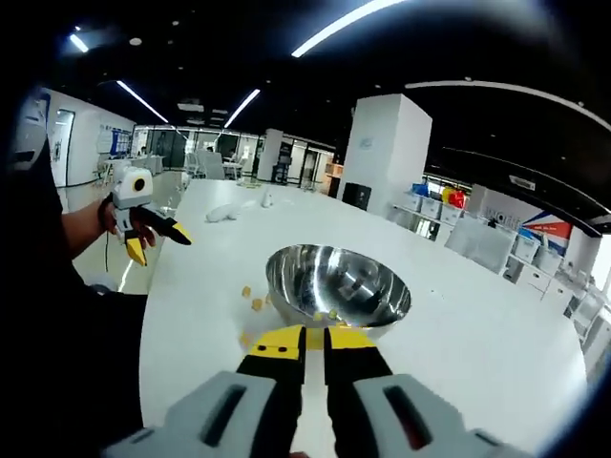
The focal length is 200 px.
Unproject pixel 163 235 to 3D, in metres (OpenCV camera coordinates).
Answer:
(-0.275, 0.009, 0.292)

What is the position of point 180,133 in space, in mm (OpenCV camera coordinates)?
(-4627, -3352, 5227)

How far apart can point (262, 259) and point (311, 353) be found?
273 mm

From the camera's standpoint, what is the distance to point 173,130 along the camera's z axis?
5026 mm

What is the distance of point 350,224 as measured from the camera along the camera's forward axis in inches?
37.56

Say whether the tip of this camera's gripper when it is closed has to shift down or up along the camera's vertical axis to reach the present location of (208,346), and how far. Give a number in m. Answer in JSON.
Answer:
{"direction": "down", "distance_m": 0.091}

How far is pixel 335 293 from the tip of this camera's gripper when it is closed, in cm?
18.6

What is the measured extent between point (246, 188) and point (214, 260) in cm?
110.5

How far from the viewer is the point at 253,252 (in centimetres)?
47.5

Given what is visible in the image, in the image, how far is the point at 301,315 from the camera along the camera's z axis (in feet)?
0.61

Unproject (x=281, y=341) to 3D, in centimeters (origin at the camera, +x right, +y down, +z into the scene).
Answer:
(-1.6, 5.2, 8.4)

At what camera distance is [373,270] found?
1.031ft

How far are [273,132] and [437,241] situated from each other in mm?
5945

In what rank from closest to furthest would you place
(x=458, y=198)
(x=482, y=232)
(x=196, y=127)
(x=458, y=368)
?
(x=458, y=368)
(x=482, y=232)
(x=458, y=198)
(x=196, y=127)

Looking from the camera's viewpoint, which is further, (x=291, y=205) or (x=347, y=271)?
(x=291, y=205)

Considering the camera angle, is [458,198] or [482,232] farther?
[458,198]

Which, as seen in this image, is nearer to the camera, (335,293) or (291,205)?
(335,293)

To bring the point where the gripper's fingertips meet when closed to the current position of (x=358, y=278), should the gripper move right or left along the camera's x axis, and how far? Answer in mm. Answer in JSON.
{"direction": "right", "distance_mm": 58}

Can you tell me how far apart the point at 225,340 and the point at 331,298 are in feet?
0.56

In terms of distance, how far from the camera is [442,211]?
2139mm

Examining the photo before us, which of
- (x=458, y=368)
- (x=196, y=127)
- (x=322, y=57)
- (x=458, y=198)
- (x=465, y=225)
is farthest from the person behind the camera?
(x=196, y=127)

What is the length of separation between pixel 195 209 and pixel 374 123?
3.18 m

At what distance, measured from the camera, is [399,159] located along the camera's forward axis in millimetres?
2837

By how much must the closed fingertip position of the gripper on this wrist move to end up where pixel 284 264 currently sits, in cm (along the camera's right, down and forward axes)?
(-5.7, -0.3, 16.9)

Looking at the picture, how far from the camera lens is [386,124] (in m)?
2.76

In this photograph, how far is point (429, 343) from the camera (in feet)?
0.86

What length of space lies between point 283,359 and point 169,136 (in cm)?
775.9
